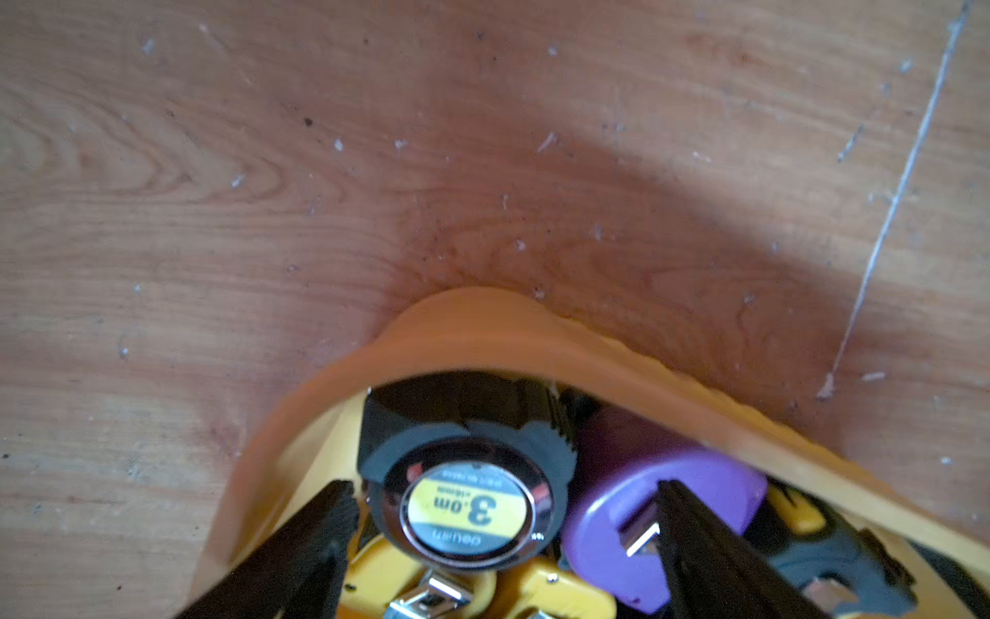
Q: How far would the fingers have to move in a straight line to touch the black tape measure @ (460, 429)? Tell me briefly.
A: From the end effector fingertips to the black tape measure @ (460, 429) it is 2.2 centimeters.
